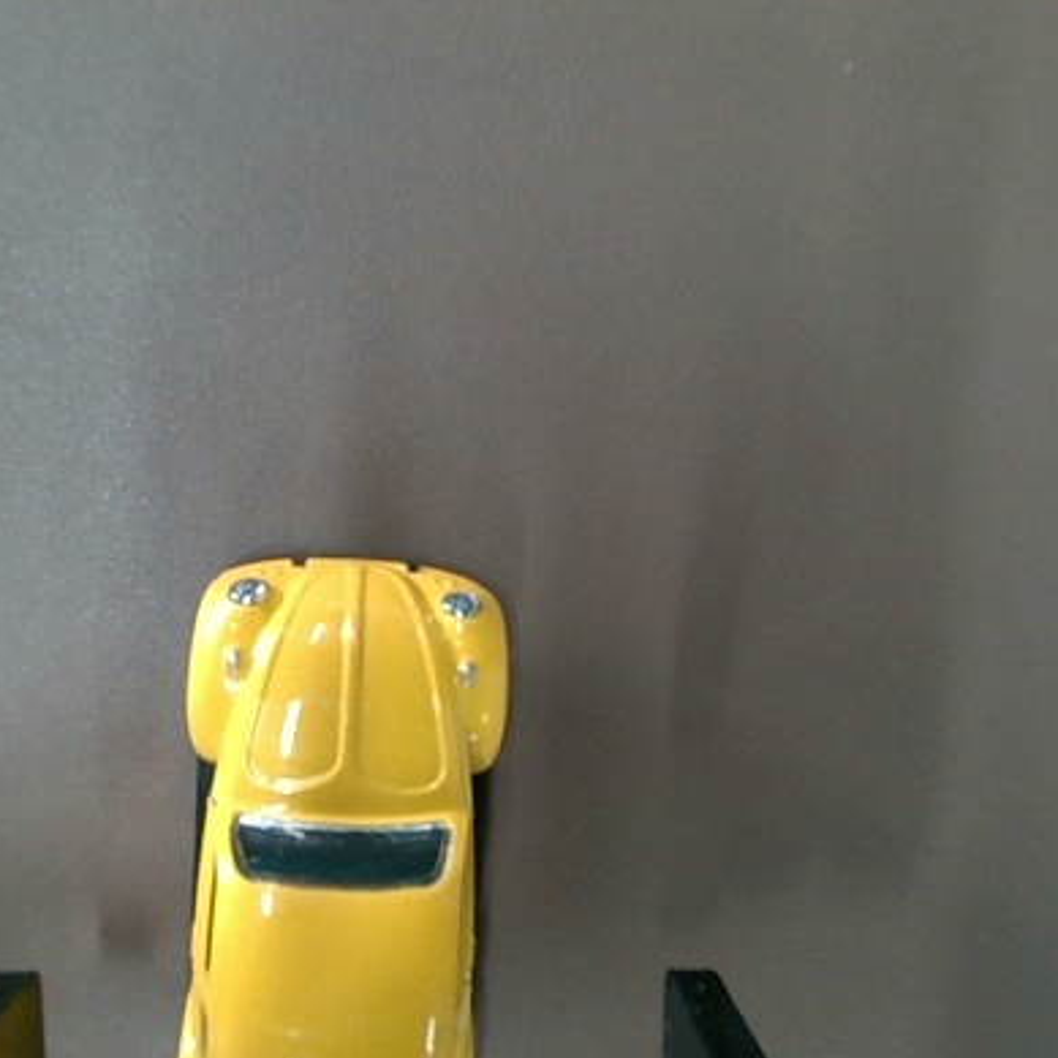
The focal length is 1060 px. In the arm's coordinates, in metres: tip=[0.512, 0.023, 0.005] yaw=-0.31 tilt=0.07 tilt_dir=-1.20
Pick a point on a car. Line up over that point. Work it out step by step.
Car: at (341, 879)
Spot straight below the gripper: (355, 989)
Gap right in the picture ~ -0.002 m
Gap up in the picture ~ 0.025 m
Picture right, in the arm's axes = (cos(yaw), sin(yaw)) = (cos(-0.31), sin(-0.31)) = (0.952, -0.305)
Picture up, in the arm's axes = (-sin(yaw), cos(yaw)) = (0.305, 0.952)
Move = gap right * picture right + gap up * picture up = -0.002 * (0.952, -0.305) + 0.025 * (0.305, 0.952) = (0.006, 0.024) m
Goal = tip + move = (0.512, 0.023) + (0.006, 0.024) = (0.518, 0.047) m
Length of the move = sqrt(0.006**2 + 0.024**2) = 0.025 m
Lined up before moving (within 0.02 m)? 0.025 >= 0.02, so no
